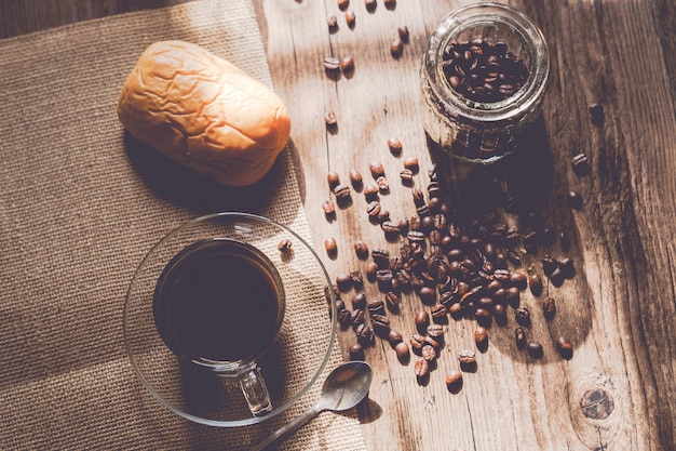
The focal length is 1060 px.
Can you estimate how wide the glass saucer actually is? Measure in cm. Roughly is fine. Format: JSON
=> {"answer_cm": 14}
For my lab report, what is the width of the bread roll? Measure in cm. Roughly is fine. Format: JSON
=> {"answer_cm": 8}
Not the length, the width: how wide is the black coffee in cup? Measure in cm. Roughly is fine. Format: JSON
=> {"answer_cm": 8}
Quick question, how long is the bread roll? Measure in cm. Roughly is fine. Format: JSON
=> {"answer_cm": 11}
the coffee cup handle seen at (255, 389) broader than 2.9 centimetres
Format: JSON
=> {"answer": false}
